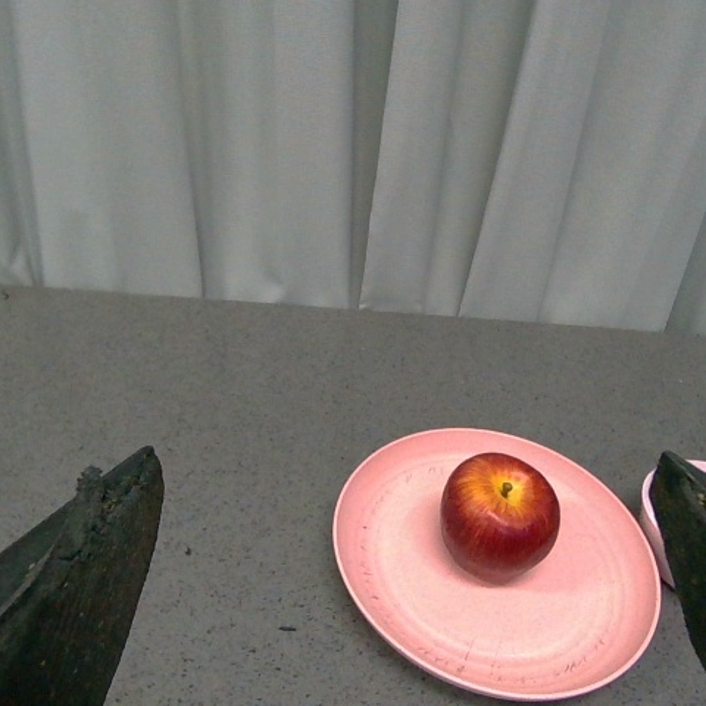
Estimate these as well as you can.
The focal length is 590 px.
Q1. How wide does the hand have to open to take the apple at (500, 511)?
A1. 8.4 centimeters

